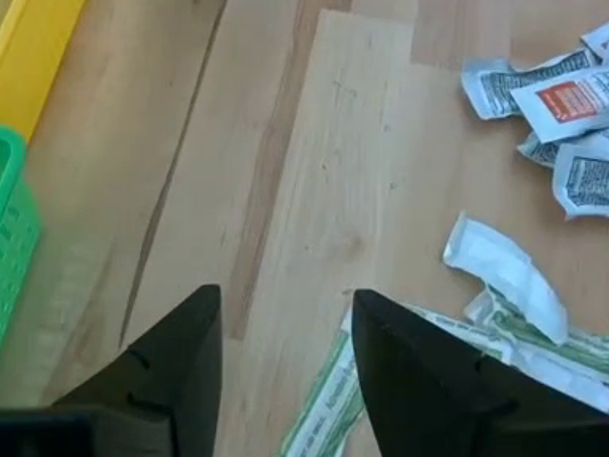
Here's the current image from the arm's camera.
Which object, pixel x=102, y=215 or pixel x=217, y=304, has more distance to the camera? pixel x=102, y=215
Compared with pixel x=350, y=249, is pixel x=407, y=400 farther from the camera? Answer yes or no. No.
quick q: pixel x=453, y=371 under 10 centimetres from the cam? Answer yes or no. Yes.
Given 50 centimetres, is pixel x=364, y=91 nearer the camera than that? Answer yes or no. Yes.
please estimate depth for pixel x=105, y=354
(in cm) 18.3
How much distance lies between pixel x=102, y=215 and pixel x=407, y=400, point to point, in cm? 15.6
